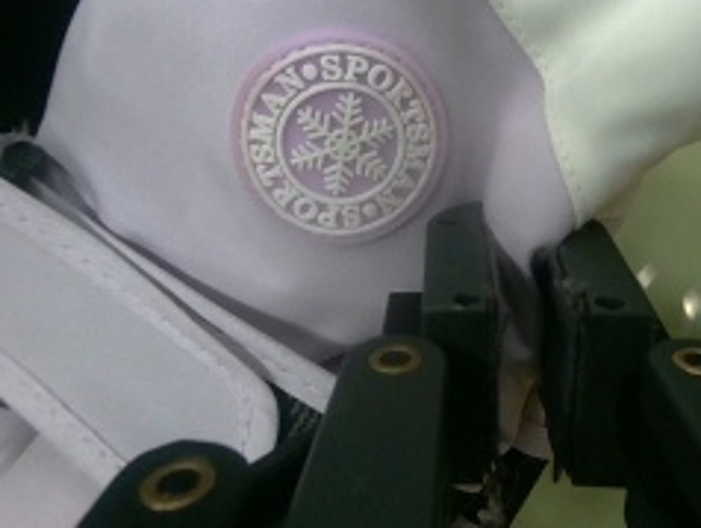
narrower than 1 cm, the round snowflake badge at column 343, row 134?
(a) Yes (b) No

(b) No

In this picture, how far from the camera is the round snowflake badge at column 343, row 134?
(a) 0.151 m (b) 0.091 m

(b) 0.091 m

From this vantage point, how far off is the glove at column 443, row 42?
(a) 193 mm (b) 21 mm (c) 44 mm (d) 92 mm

(d) 92 mm

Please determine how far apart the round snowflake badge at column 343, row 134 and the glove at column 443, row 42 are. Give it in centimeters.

1.9 cm

